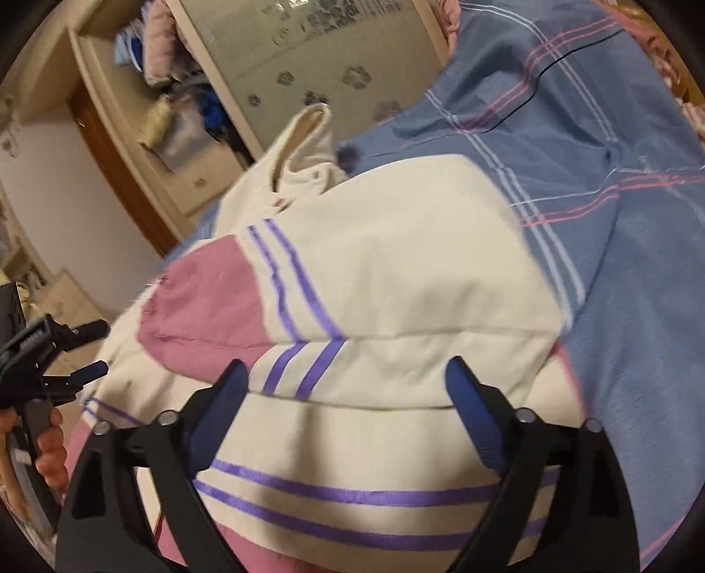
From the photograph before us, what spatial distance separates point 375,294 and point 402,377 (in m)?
0.048

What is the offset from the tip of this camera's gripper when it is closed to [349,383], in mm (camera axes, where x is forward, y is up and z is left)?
(8, -14, 1)

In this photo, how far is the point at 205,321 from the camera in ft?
0.646

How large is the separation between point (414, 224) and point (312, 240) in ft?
0.258

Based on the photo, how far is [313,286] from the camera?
6.59 inches

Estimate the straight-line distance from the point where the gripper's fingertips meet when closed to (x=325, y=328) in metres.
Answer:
0.031

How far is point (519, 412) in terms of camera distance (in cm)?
6.9

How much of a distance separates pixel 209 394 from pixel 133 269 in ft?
7.214

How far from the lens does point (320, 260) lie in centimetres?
17.5

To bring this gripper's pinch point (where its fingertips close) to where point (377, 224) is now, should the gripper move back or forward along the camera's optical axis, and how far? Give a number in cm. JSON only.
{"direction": "forward", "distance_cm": 3.9}

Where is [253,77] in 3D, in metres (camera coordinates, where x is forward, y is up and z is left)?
(0.697, 0.743, 0.336)

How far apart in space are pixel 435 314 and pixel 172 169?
1.375 meters

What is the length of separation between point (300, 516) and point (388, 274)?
138 millimetres

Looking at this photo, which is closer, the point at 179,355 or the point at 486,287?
the point at 486,287

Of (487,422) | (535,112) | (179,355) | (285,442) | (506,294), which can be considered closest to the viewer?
(487,422)

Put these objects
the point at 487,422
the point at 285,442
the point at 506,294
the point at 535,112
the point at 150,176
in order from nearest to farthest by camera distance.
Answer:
the point at 487,422
the point at 506,294
the point at 285,442
the point at 535,112
the point at 150,176

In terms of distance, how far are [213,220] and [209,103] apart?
624mm

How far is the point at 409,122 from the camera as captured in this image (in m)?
0.557

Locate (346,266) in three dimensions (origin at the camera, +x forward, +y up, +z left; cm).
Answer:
(16.0, 1.3, 0.1)

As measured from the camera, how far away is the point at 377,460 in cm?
10.9

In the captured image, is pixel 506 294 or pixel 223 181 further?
pixel 223 181

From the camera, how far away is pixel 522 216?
8.20 inches

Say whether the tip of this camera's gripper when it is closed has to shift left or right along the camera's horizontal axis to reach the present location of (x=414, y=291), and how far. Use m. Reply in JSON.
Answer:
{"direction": "right", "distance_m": 0.032}

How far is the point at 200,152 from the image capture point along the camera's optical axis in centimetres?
93.9

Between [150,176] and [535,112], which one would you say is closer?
[535,112]

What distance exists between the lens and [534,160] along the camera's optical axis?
270mm

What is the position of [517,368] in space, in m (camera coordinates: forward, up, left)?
(0.102, -0.036, -0.076)
